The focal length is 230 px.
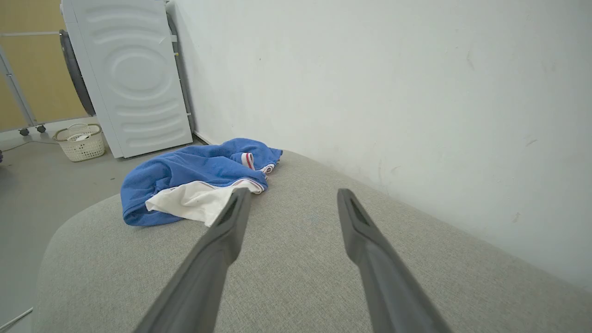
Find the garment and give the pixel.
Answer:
(185, 181)

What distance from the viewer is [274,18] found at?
67.1cm

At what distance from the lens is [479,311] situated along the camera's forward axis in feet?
0.691

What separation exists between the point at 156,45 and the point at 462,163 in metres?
1.512

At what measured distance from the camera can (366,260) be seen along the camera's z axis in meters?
0.073

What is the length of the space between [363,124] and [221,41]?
0.762 m

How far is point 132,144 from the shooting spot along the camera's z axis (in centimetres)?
137.6

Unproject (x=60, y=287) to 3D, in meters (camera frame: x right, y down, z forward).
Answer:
(-0.278, 0.147, 0.257)

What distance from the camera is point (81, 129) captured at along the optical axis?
1.458 metres

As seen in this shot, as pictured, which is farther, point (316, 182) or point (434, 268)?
point (316, 182)

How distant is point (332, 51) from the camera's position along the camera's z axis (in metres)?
0.548

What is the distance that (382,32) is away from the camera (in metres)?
0.443

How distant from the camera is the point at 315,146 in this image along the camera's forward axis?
70.4 cm

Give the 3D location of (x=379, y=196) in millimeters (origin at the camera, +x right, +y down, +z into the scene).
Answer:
(154, 57, 410)

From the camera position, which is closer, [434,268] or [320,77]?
[434,268]

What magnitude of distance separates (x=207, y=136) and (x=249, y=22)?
88.2 centimetres

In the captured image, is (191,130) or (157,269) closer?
(157,269)

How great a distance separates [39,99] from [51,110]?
10.8cm
